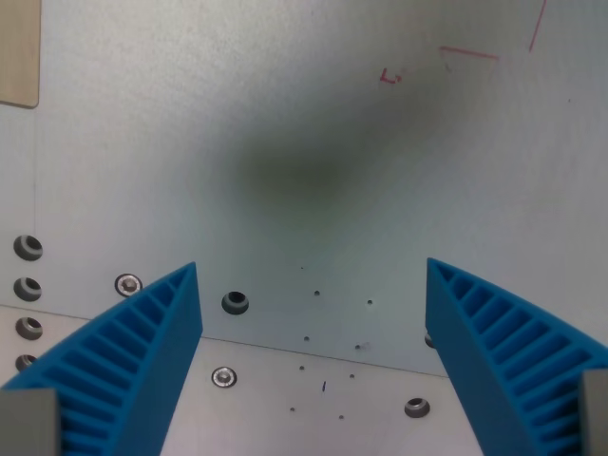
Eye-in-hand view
<question>What's the camera depth reading for the surface at (41, 263)?</question>
<answer>30.1 cm.</answer>
<question>distance camera the surface at (420, 195)</question>
<answer>29.0 cm.</answer>
<question>please estimate depth for the surface at (499, 231)</question>
<answer>30.0 cm.</answer>
<question>What's the z-distance of the surface at (518, 20) from the camera?</question>
<answer>25.6 cm.</answer>
